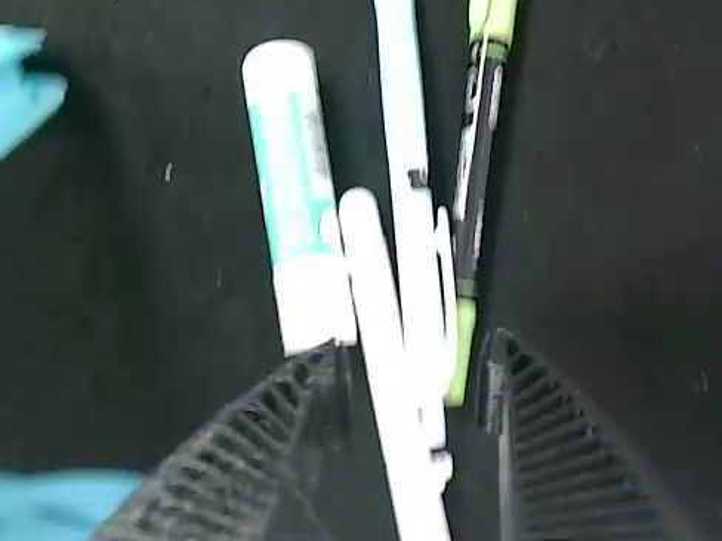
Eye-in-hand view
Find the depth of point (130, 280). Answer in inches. 8.3 inches
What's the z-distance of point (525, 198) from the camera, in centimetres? 19.5 centimetres
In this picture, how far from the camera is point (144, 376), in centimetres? 20.5 centimetres
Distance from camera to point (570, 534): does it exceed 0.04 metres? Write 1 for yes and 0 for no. 1
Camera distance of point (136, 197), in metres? 0.213 metres
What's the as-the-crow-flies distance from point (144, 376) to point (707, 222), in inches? 6.7 inches
